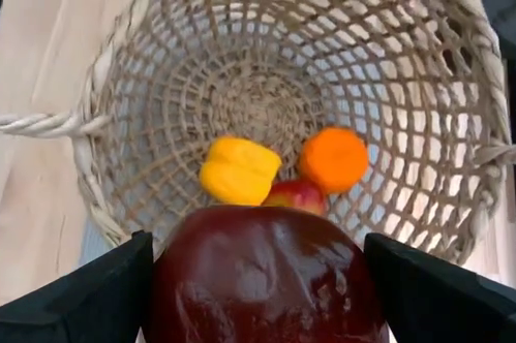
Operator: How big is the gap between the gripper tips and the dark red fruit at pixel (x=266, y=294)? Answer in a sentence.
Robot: The gap between the jaw tips and the dark red fruit at pixel (x=266, y=294) is about 2.7 cm.
